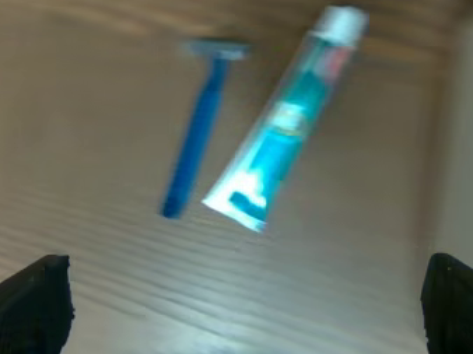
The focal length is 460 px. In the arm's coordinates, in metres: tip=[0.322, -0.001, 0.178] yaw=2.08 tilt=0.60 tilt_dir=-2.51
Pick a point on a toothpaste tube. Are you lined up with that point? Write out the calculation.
Toothpaste tube: at (242, 193)
Spot straight below the gripper: (259, 216)
Gap right in the image ≈ -0.010 m
Gap up in the image ≈ 0.013 m
Image right, in the arm's axes = (cos(yaw), sin(yaw)) = (cos(2.08), sin(2.08)) = (-0.487, 0.873)
Image up, in the arm's axes = (-sin(yaw), cos(yaw)) = (-0.873, -0.487)
Move = gap right * image right + gap up * image up = -0.010 * (-0.487, 0.873) + 0.013 * (-0.873, -0.487) = (-0.006, -0.015) m
New position = tip + move = (0.322, -0.001) + (-0.006, -0.015) = (0.316, -0.016) m
Distance to move = sqrt((-0.006)^2 + (-0.015)^2) = 0.016 m
Lined up (within 0.02 m)? 0.016 < 0.02, so yes
